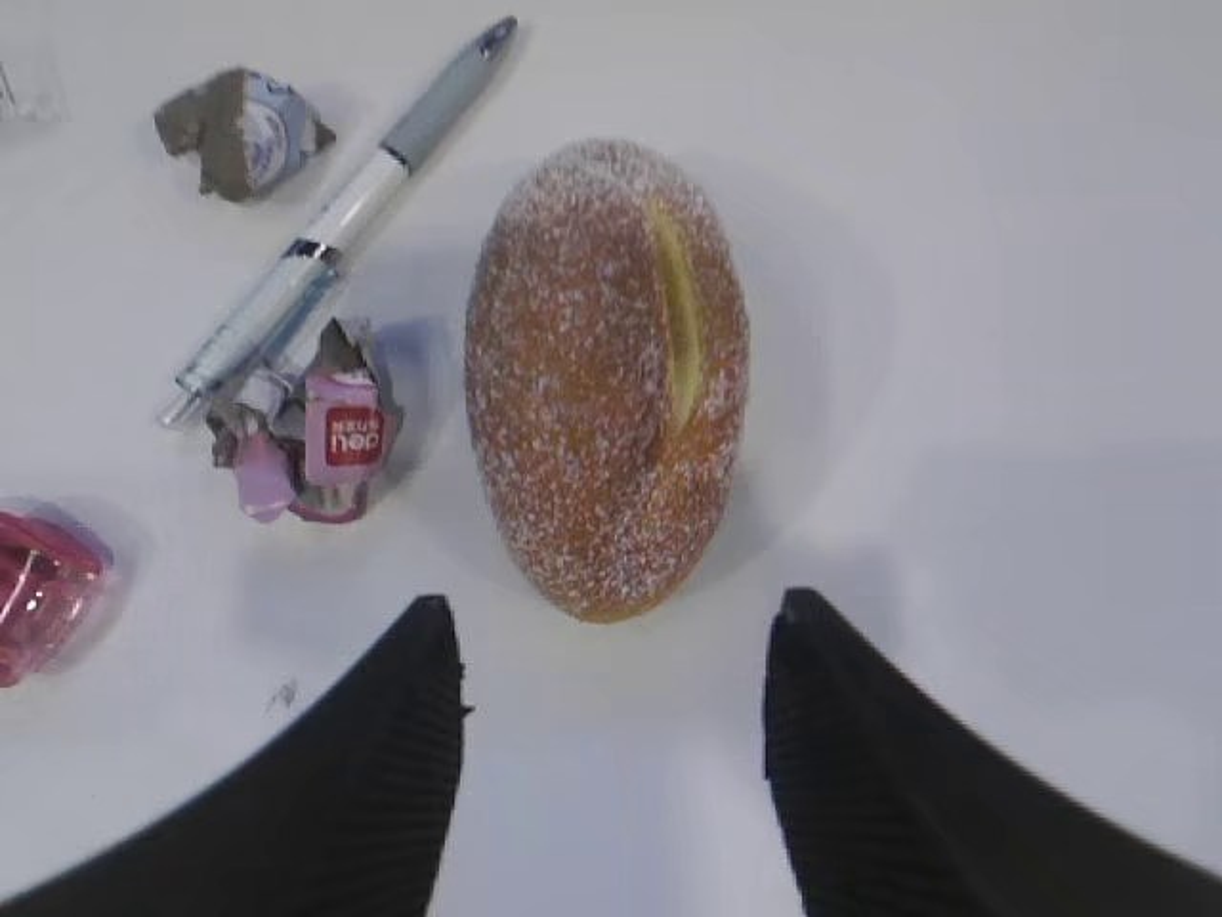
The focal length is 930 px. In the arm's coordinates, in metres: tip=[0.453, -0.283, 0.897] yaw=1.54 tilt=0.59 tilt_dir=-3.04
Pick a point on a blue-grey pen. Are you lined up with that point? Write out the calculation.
Blue-grey pen: pixel (281, 310)
Spot straight below the gripper: (631, 598)
Offset right in the image: about -0.093 m
Offset up in the image: about 0.075 m
Image right, in the arm's axes = (cos(yaw), sin(yaw)) = (cos(1.54), sin(1.54)) = (0.031, 1.000)
Image up, in the arm's axes = (-sin(yaw), cos(yaw)) = (-1.000, 0.031)
Move = offset right * image right + offset up * image up = -0.093 * (0.031, 1.000) + 0.075 * (-1.000, 0.031) = (-0.078, -0.091) m
Target = tip + move = (0.453, -0.283) + (-0.078, -0.091) = (0.375, -0.374) m
Length of the move = sqrt((-0.078)^2 + (-0.091)^2) = 0.120 m
Lined up (within 0.02 m)? 0.120 >= 0.02, so no
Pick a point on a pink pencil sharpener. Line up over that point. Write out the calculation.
Pink pencil sharpener: pixel (52, 574)
Spot straight below the gripper: (631, 598)
Offset right in the image: about -0.140 m
Offset up in the image: about 0.007 m
Image right, in the arm's axes = (cos(yaw), sin(yaw)) = (cos(1.54), sin(1.54)) = (0.031, 1.000)
Image up, in the arm's axes = (-sin(yaw), cos(yaw)) = (-1.000, 0.031)
Move = offset right * image right + offset up * image up = -0.140 * (0.031, 1.000) + 0.007 * (-1.000, 0.031) = (-0.011, -0.140) m
Target = tip + move = (0.453, -0.283) + (-0.011, -0.140) = (0.442, -0.423) m
Length of the move = sqrt((-0.011)^2 + (-0.140)^2) = 0.140 m
Lined up before moving (within 0.02 m)? 0.140 >= 0.02, so no
